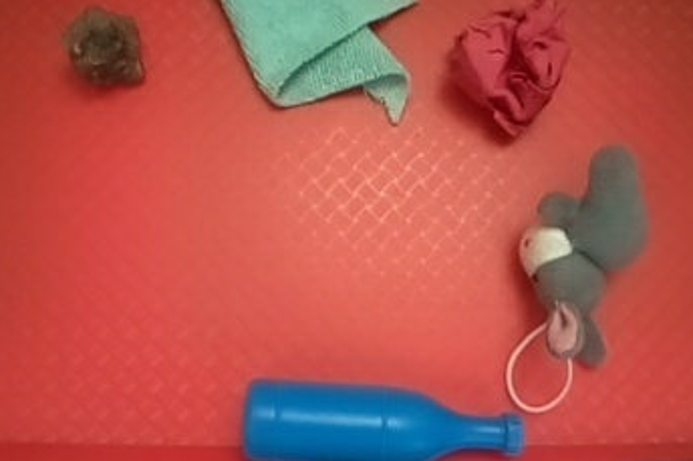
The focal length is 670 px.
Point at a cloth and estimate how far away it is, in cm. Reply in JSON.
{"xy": [299, 3], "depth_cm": 28.4}
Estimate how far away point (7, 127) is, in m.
0.285
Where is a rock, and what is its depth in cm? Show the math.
Pixel: (103, 45)
Endpoints: (100, 8), (107, 88)
Span in the image = sqrt((107 - 100)**2 + (88 - 8)**2) = 80 px
Actual span ~ 3.4 cm
Depth = focal length * actual span / span in the image = 670 * 3.4 / 80 = 28.5 cm
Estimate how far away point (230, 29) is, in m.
0.291
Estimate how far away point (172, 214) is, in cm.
28.3
